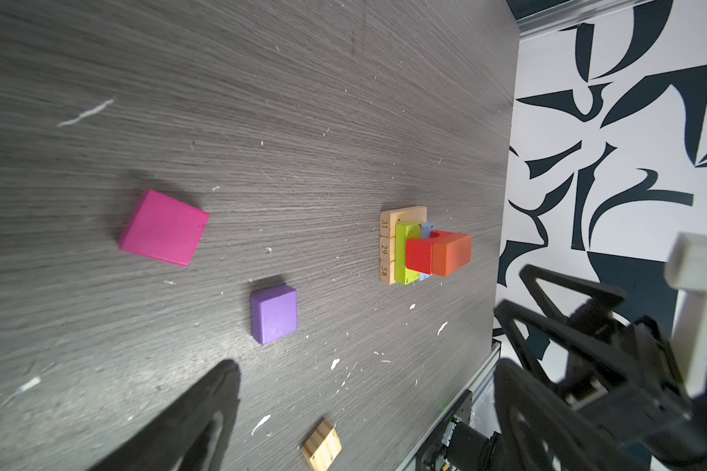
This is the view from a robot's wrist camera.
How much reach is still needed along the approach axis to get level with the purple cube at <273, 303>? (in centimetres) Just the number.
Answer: 8.0
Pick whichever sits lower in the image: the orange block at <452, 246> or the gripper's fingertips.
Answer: the gripper's fingertips
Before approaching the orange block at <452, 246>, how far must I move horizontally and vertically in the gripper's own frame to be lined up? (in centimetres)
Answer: 8.5 right and 4.0 down
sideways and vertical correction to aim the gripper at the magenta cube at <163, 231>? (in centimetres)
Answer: 10.0 left and 2.5 up
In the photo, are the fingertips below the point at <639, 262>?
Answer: yes
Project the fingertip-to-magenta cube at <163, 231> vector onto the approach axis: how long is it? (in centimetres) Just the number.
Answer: 5.7
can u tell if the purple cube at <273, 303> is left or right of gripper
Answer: left
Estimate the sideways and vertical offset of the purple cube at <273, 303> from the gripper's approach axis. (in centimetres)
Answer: 6.0 left and 3.9 down
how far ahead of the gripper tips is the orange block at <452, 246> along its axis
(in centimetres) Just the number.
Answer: 15.0
